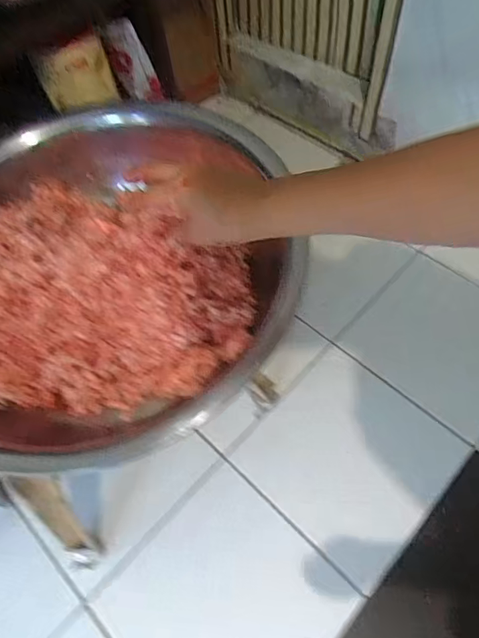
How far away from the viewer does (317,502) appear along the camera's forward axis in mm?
1022

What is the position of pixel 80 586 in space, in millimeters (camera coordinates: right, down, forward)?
(-324, 545, 946)

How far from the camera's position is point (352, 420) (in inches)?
45.31

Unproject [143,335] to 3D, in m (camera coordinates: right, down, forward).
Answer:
(-0.142, 0.025, 0.684)

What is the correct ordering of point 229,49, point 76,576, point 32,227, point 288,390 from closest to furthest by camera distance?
1. point 32,227
2. point 76,576
3. point 288,390
4. point 229,49

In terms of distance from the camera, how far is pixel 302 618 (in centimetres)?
90.1

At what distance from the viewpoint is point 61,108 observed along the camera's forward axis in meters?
0.919

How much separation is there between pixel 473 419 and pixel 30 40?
4.089 ft

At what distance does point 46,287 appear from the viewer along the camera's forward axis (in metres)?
0.734

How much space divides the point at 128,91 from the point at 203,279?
539 millimetres

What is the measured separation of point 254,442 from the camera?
1078mm

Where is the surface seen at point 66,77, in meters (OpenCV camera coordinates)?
(-0.323, -0.451, 0.862)

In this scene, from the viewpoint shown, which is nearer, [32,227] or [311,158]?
[32,227]

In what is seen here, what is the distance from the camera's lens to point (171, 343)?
2.248ft

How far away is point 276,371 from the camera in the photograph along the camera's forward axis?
1.130 m

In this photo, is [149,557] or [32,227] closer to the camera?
[32,227]

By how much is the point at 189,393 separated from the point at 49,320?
0.253 meters

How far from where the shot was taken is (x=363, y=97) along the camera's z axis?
1407 mm

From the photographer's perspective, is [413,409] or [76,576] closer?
[76,576]

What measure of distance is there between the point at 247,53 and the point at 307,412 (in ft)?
3.877

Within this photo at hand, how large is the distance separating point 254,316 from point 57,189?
0.438 meters

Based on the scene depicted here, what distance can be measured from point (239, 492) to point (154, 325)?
51.5 centimetres

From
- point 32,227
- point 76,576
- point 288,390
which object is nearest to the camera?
point 32,227
